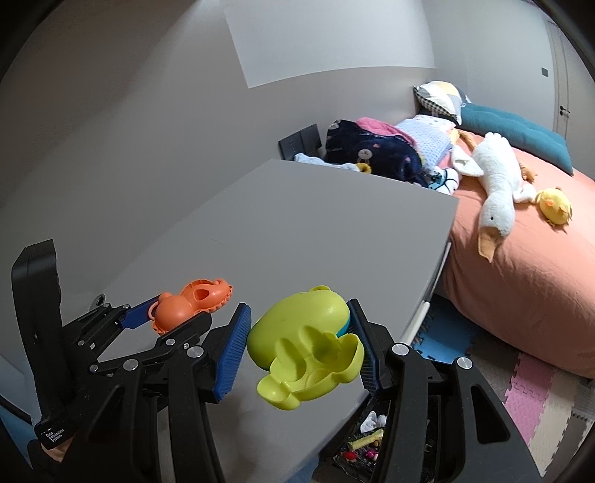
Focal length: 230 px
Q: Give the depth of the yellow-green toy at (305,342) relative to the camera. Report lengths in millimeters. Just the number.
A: 91
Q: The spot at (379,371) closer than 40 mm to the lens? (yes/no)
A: no
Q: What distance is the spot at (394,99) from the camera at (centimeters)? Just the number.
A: 102.2
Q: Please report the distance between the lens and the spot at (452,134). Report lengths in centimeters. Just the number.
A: 105.2
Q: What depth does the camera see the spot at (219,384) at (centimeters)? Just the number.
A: 6.3
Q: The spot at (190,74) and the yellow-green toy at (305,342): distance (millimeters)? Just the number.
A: 552
